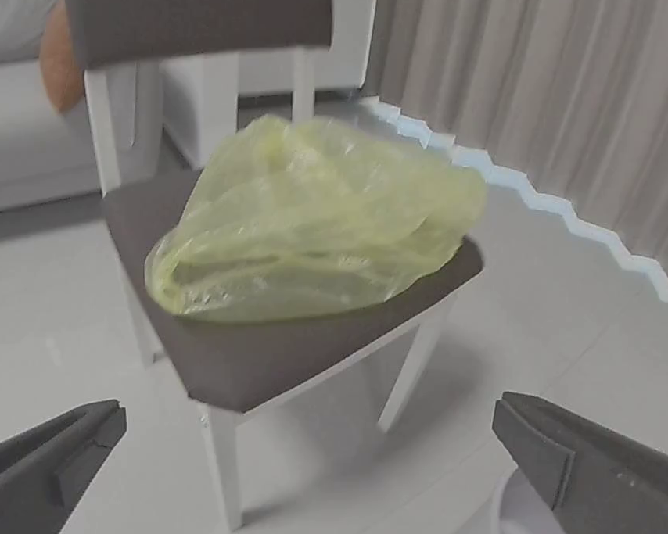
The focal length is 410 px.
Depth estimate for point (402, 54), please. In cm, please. 195.7 cm.
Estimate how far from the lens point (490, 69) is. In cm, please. 158.2 cm.
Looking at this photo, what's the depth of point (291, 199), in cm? 37.0 cm.
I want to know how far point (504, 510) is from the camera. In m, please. 0.634 m.
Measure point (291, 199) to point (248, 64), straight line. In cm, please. 167.0 cm.
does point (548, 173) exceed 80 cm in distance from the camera Yes.
